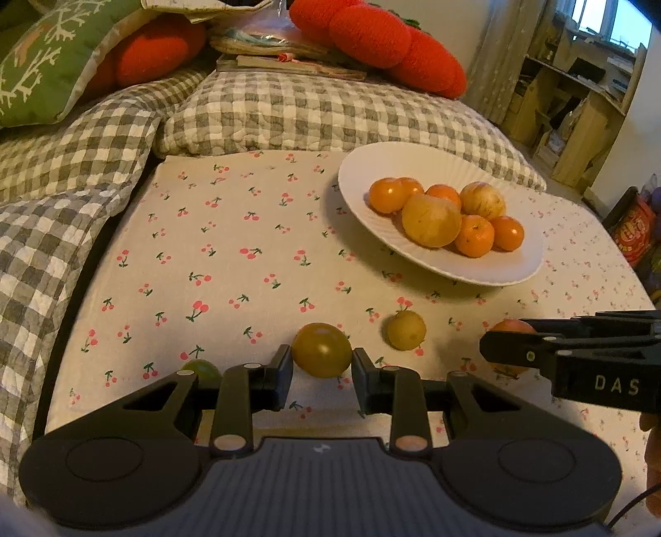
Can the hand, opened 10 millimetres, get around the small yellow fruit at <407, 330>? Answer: no
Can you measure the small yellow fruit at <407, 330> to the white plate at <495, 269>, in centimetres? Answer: Straight line: 10.6 centimetres.
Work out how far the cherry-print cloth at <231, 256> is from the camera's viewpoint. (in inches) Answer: 9.4 inches, roughly.
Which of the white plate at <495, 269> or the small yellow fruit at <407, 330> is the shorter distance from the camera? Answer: That's the small yellow fruit.
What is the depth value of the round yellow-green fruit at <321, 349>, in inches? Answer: 5.6 inches from the camera.
